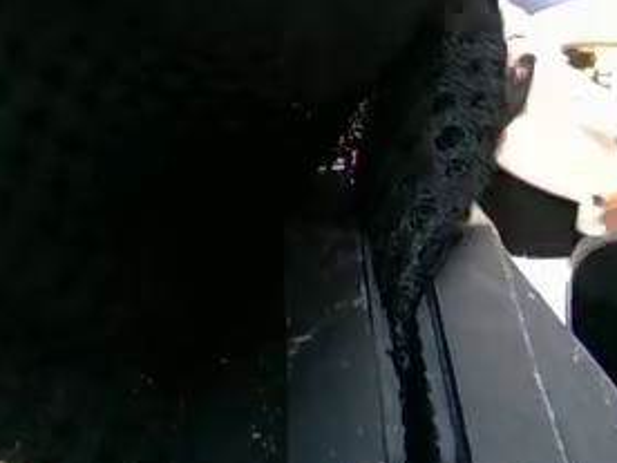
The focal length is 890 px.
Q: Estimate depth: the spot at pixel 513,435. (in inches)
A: 2.5in.
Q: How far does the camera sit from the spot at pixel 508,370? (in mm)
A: 67mm.
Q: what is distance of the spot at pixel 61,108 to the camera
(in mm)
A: 73mm.
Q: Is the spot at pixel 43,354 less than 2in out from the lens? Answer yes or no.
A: No.
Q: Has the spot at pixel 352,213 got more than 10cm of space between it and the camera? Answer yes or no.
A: No.
